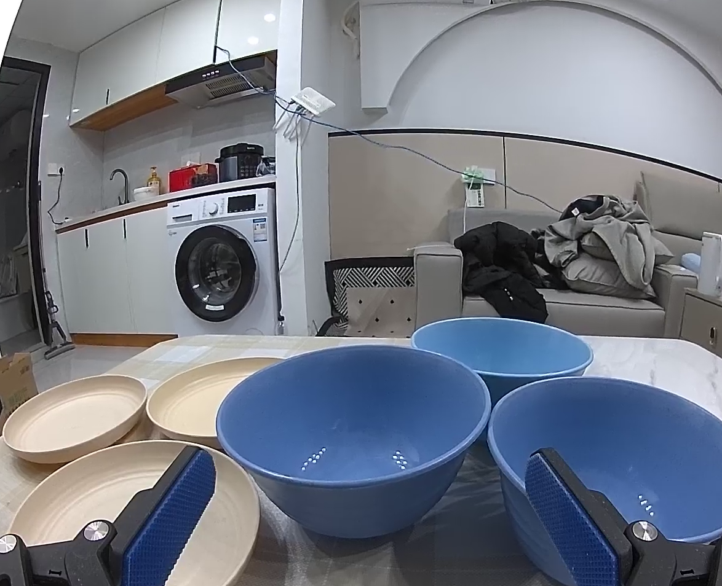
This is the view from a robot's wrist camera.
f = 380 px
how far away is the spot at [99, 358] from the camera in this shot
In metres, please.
2.101 metres

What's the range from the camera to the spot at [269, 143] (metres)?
2.374 metres

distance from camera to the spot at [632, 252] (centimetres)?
149.4 centimetres

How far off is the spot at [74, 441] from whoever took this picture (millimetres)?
318 millimetres

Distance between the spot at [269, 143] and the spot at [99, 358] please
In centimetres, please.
185.6 centimetres

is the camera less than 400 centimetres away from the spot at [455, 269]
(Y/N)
Y

